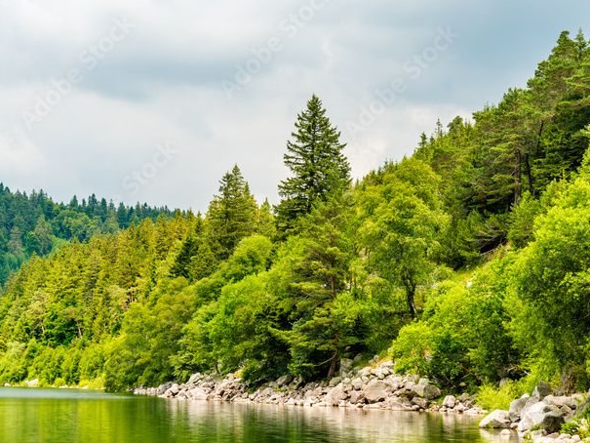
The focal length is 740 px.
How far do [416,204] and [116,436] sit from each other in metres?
43.3

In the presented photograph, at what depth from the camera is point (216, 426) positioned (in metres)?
45.9

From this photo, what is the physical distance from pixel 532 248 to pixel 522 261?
5.21ft

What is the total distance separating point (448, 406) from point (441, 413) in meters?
1.24

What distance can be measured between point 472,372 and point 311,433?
22650mm

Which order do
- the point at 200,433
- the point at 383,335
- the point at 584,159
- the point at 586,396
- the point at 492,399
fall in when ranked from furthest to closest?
the point at 383,335 → the point at 584,159 → the point at 492,399 → the point at 200,433 → the point at 586,396

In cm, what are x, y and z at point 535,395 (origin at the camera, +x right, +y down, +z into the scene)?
(1360, 983, 4111)

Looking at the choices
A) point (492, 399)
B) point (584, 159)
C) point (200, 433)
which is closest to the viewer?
point (200, 433)

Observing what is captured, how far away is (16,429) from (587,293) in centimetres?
3263

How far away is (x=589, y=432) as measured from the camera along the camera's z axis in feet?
87.2

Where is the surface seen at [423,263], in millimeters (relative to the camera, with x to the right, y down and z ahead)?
(12606, 4154, 71800)

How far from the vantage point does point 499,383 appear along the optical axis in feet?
177

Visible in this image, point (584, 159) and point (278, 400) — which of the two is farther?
point (278, 400)

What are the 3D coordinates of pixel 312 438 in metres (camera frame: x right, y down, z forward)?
(0.90, 10.92, 37.25)

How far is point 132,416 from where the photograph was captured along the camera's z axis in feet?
185

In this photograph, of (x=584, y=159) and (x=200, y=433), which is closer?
(x=200, y=433)

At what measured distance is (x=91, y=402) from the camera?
80.6 m

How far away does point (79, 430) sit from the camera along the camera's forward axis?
42907mm

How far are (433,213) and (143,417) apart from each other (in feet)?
120

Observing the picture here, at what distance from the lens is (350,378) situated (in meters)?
74.9

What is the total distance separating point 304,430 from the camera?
139ft

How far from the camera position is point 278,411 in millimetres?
63697

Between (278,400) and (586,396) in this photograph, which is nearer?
(586,396)
